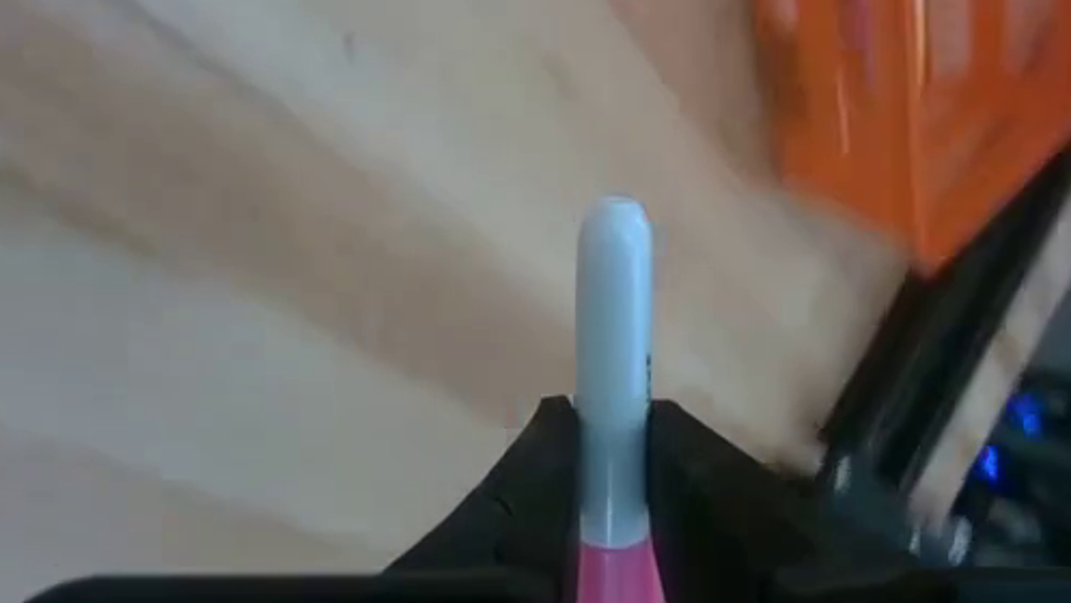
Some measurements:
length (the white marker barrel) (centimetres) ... 4.9
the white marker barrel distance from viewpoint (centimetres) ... 9.1
